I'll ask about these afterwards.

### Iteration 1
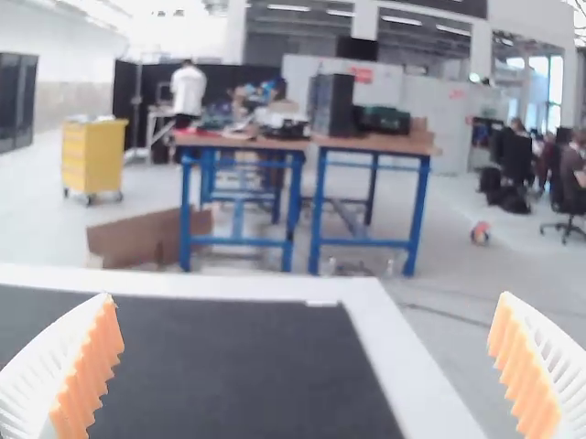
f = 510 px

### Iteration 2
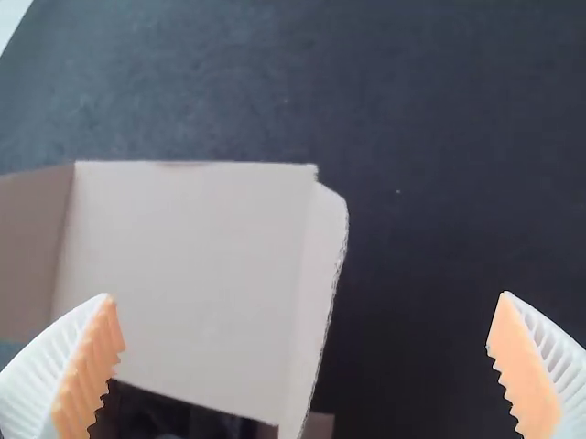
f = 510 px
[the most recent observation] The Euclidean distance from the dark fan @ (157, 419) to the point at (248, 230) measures seventeen centimetres.
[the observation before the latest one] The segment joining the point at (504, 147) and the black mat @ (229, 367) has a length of six hundred sixty-two centimetres.
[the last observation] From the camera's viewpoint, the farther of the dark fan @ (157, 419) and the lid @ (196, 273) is the dark fan.
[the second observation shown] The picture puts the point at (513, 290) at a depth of thirty centimetres.
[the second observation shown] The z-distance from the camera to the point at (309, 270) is twenty-three centimetres.
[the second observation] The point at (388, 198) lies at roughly thirty-five centimetres from the camera.
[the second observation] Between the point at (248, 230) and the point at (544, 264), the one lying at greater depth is the point at (544, 264).
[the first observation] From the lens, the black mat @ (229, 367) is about seventy-seven centimetres away.
